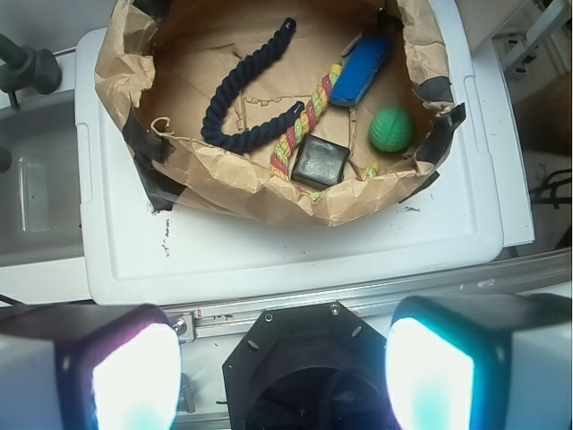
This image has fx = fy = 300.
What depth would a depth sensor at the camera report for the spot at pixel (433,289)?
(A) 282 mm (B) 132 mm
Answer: A
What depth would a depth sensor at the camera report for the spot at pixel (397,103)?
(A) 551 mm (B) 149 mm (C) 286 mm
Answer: C
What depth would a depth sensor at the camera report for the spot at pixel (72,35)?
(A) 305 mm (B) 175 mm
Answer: A
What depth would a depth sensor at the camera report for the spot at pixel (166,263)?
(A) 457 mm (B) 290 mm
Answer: B
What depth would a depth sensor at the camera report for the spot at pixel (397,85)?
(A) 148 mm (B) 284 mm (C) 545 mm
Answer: B
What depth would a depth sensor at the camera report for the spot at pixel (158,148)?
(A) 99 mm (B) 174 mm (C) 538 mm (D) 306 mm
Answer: B
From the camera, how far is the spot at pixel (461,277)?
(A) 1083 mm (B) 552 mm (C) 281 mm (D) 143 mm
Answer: C
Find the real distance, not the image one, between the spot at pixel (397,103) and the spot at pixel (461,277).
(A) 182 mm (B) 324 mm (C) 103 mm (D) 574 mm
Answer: A
